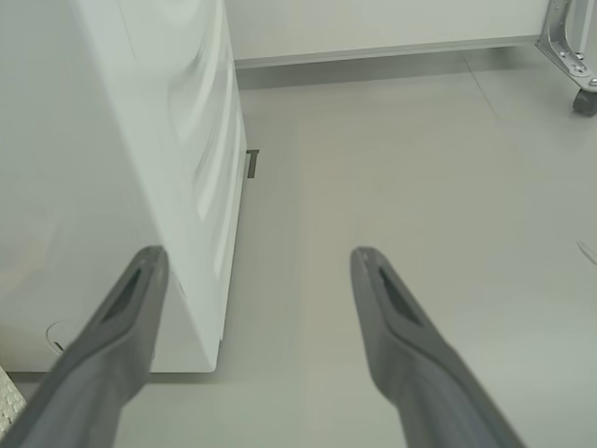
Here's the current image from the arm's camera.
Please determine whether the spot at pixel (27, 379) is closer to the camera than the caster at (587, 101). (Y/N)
Y
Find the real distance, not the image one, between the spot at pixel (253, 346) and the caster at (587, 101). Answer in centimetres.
My estimate is 72.8 centimetres.
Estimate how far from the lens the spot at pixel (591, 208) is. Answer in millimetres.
The depth is 707 millimetres.
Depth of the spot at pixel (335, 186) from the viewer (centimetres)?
Its depth is about 79.4 centimetres.
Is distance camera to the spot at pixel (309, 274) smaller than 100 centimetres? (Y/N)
Y
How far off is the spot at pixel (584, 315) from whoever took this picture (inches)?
Roughly 22.4 inches from the viewpoint.
